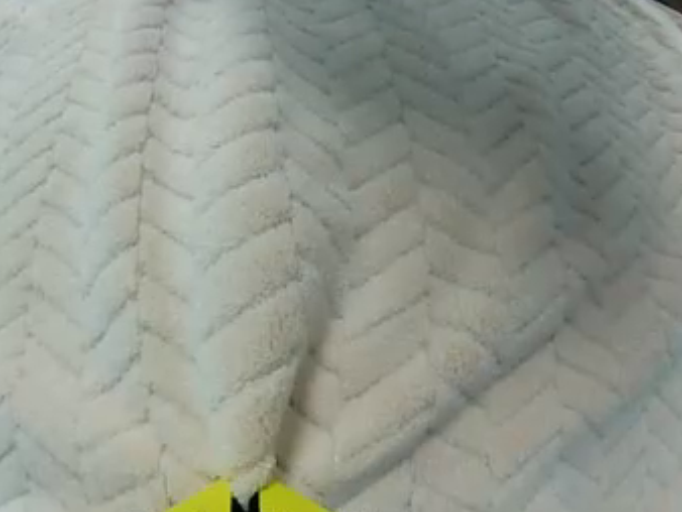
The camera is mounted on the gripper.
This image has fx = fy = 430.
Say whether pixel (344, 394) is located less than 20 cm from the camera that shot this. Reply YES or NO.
YES
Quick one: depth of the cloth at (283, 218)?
12.1 cm
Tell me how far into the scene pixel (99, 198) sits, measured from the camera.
12.6 cm
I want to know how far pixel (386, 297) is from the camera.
13.0 cm
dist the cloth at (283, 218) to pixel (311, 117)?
4.7 cm
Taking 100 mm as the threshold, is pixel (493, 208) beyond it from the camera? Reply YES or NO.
YES
